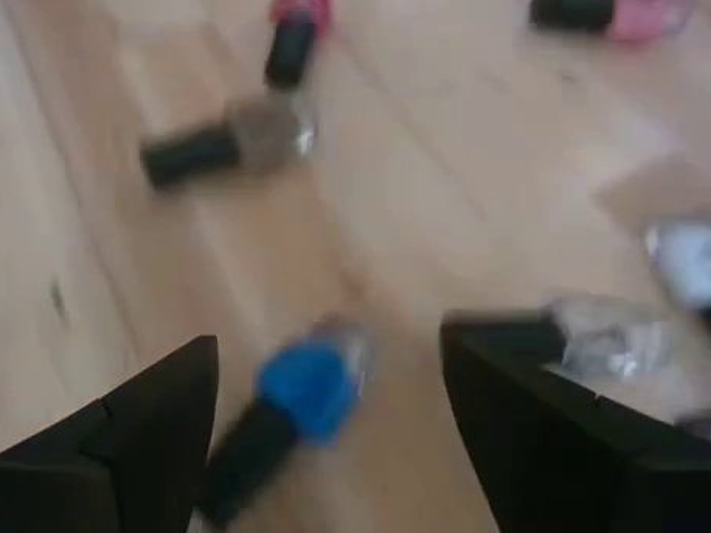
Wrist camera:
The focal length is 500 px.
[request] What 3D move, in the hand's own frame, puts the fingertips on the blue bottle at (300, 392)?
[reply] 0.008 m to the left, 0.024 m down, 0.017 m forward
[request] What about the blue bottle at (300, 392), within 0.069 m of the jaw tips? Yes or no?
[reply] yes
